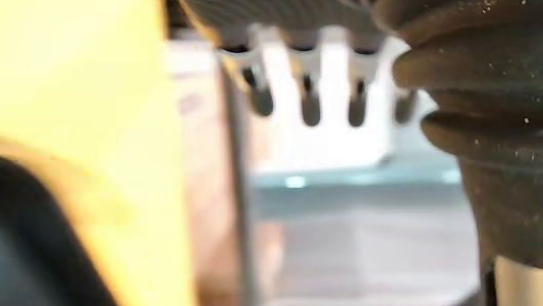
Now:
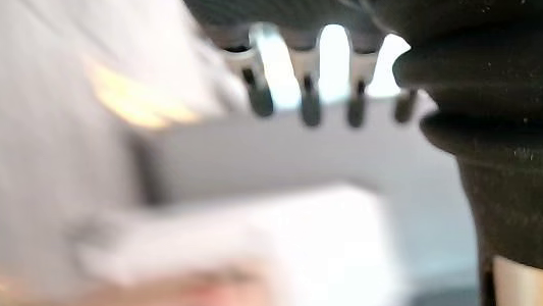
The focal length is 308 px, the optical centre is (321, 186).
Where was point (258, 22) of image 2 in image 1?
on the gripper
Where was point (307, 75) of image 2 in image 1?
on the gripper
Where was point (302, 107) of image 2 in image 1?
on the gripper
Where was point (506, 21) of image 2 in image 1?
on the gripper
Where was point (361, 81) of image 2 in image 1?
on the gripper
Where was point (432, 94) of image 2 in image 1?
on the gripper
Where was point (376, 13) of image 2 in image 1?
on the gripper
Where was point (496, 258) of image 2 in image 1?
on the gripper
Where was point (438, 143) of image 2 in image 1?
on the gripper
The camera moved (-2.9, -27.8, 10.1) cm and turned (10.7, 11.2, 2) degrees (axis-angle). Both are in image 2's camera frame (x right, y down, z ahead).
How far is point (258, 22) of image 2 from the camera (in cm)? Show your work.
In image 1: it moves with the camera, so can't triangulate
Depth by eye ≈ 8.8 cm
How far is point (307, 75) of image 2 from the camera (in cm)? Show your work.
In image 1: it moves with the camera, so can't triangulate
Depth by eye ≈ 13.2 cm
